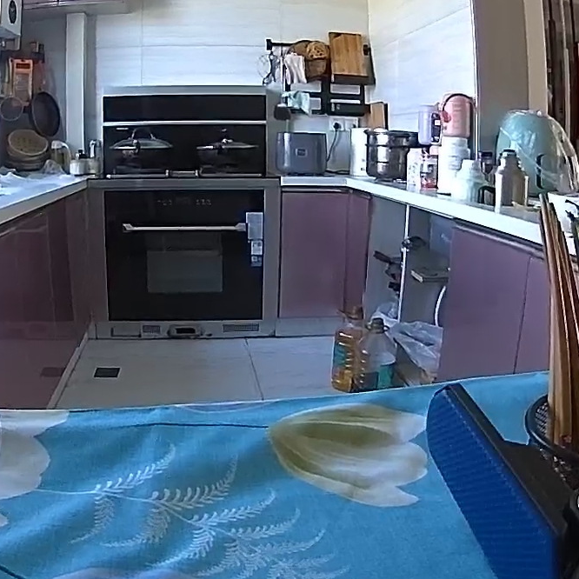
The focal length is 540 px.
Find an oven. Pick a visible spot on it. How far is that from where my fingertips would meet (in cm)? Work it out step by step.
Where the fingertips would meet: at (211, 381), depth ≈ 13.1 cm
Oven: at (189, 258), depth ≈ 254.0 cm
Ahead = object depth - fingertip depth = 254.0 - 13.1 = 240.9 cm
Right of the fingertips ≈ -10.9 cm
Down from the fingertips ≈ 4.2 cm
Total distance = sqrt(ahead^2 + right^2 + down^2) = sqrt(240.9^2 + (-10.9)^2 + 4.2^2) = 241.2 cm
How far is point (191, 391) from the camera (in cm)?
204.3
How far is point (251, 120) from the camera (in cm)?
282.8
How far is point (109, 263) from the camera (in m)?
2.514
